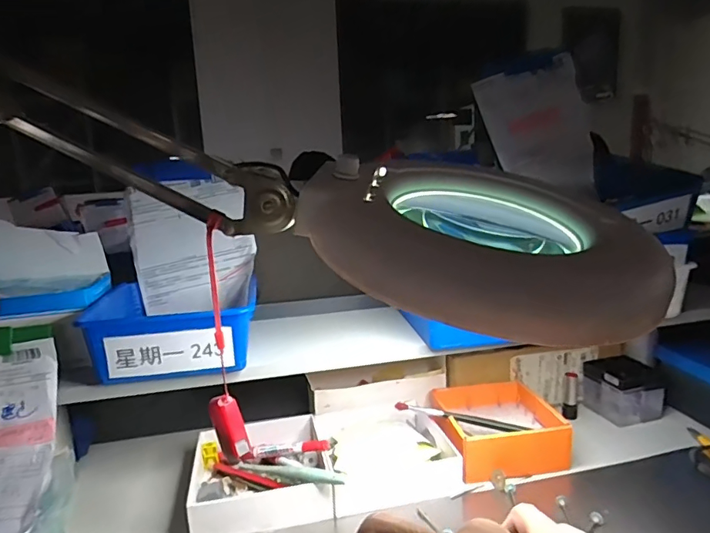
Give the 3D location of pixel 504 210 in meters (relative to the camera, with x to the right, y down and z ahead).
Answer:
(0.108, -0.040, 0.350)

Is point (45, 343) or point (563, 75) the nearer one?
point (45, 343)

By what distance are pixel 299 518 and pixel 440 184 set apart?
0.334m

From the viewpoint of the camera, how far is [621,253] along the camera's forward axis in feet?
0.937

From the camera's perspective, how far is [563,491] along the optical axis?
1.601 feet

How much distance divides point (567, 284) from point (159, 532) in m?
0.431

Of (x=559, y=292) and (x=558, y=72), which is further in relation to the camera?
(x=558, y=72)

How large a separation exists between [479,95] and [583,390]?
418 millimetres

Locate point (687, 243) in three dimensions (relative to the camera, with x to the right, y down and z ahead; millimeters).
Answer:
(369, -25, 537)

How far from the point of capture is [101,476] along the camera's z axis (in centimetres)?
55.8

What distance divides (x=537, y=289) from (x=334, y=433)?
39.6cm

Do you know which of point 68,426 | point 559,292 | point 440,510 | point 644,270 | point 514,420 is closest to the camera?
point 559,292

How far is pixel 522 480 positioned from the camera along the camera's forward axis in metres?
0.495

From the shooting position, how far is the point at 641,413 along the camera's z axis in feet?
1.972

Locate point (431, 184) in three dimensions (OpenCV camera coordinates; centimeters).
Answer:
(5.7, -6.1, 36.2)

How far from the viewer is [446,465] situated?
0.492 metres

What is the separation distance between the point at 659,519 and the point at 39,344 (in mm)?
609

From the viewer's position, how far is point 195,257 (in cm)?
59.6

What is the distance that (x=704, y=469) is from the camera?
1.581ft

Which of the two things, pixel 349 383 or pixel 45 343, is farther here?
pixel 349 383

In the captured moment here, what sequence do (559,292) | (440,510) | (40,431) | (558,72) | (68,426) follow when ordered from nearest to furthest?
(559,292)
(40,431)
(440,510)
(68,426)
(558,72)

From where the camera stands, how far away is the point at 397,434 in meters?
0.566

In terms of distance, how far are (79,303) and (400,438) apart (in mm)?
374
